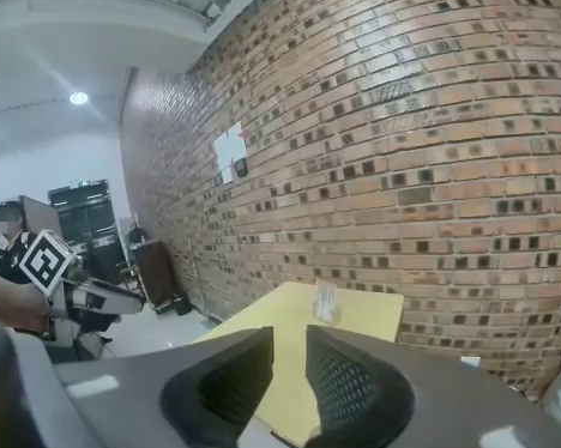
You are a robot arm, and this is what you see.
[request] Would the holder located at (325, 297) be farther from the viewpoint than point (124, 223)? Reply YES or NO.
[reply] NO.
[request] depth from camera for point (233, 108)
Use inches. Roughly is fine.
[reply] 39 inches.
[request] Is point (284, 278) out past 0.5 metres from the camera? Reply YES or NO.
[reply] YES.
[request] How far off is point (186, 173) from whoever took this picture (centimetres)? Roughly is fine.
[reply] 152 centimetres.
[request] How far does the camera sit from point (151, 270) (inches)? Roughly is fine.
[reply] 88 inches.
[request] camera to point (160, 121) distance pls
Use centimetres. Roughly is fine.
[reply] 180 centimetres.
